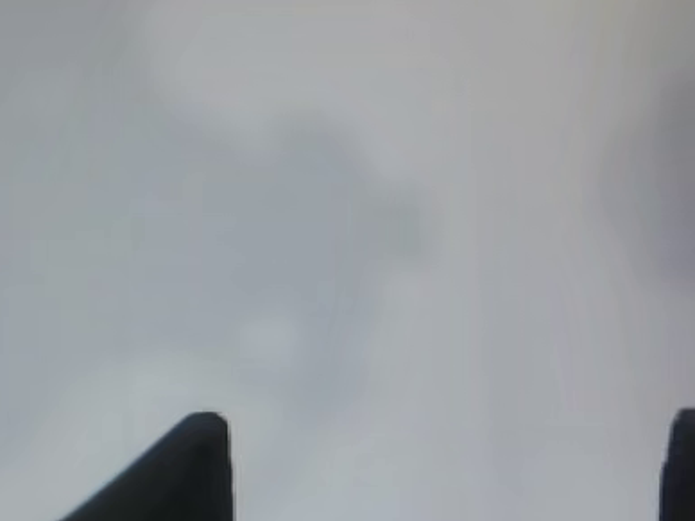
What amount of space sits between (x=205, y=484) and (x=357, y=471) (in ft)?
0.549

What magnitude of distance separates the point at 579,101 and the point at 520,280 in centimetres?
6.1

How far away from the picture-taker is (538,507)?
0.265 meters

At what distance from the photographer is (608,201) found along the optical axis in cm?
27.1

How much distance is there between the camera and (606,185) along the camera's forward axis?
272 mm

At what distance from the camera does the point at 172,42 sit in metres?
0.284

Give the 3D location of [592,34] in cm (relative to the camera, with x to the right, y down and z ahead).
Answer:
(7.8, -7.3, 27.6)

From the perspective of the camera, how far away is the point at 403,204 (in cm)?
27.5

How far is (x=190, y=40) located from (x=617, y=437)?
182 mm

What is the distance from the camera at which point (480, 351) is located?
0.886 ft

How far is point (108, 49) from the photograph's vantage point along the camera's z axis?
0.285m

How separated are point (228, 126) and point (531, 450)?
0.451 feet

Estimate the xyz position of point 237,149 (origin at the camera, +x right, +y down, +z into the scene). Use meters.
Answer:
(-0.034, -0.035, 0.280)

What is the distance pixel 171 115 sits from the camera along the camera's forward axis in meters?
0.282

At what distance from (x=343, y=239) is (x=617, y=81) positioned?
0.101 meters

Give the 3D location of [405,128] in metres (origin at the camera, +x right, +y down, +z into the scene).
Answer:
(0.018, -0.042, 0.277)

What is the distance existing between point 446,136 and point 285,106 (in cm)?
5.2

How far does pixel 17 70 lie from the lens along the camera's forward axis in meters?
0.286
